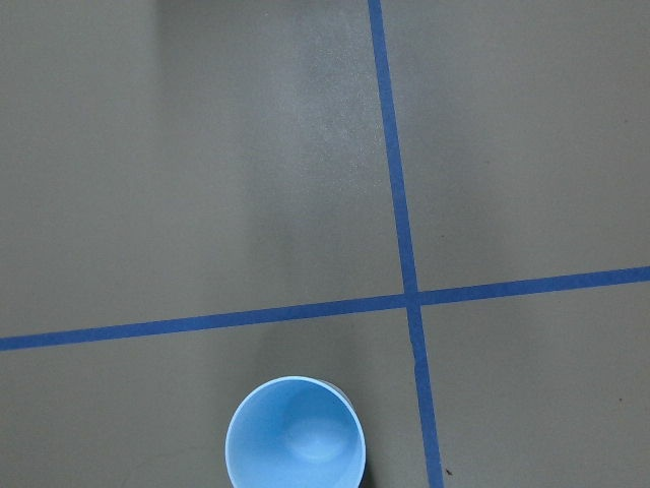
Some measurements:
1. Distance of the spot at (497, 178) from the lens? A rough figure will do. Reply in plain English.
From the viewpoint of this photo, the spot at (497, 178) is 14 inches away.
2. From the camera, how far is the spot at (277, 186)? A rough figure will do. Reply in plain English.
Measured from the camera, the spot at (277, 186) is 14 inches away.
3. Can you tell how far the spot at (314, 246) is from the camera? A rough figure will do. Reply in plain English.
The spot at (314, 246) is at a depth of 14 inches.
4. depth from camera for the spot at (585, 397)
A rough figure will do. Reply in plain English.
Relative to the camera, the spot at (585, 397) sits at a depth of 12 inches.
